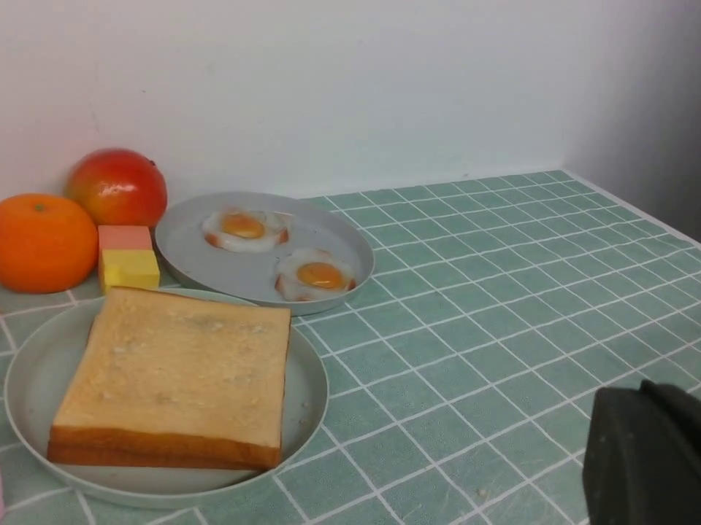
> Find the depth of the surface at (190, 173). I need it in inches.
That's 24.3 inches.
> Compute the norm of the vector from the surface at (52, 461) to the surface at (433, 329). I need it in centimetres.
Roughly 30.8 centimetres.
